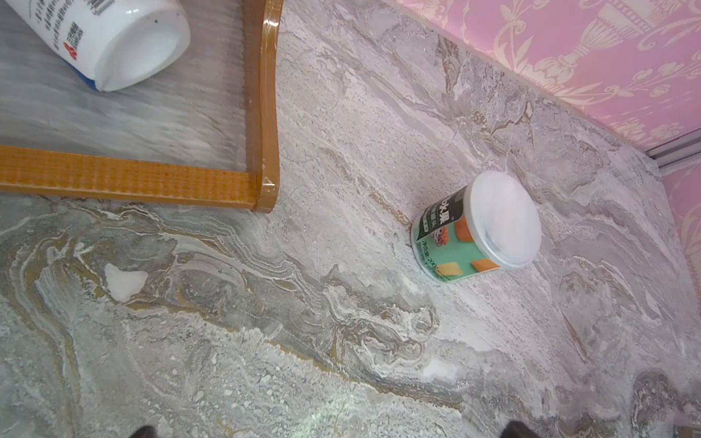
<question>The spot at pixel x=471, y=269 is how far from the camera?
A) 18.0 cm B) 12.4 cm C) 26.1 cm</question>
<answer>C</answer>
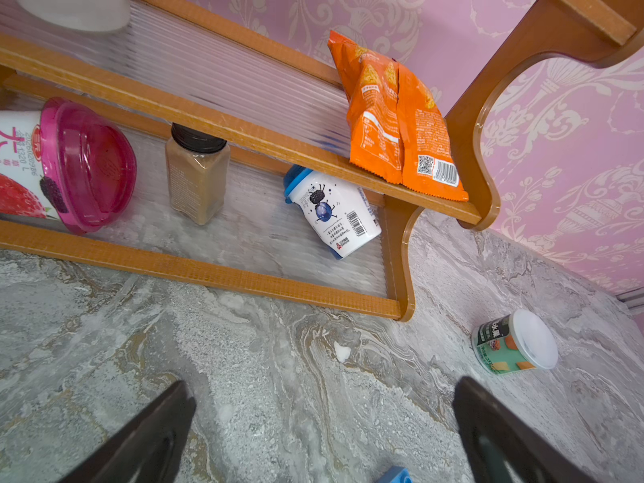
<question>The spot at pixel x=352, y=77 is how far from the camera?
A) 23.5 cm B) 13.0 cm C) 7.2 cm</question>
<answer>A</answer>
